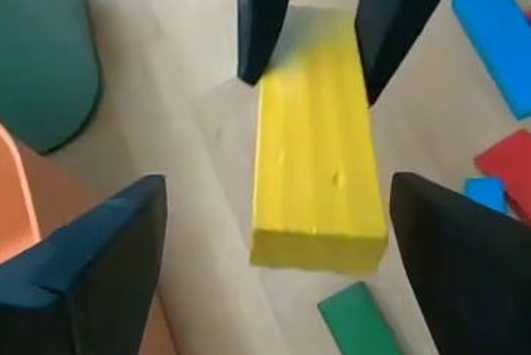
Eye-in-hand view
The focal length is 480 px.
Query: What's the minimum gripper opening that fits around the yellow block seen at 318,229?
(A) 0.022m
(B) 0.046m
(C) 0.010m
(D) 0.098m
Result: (A) 0.022m
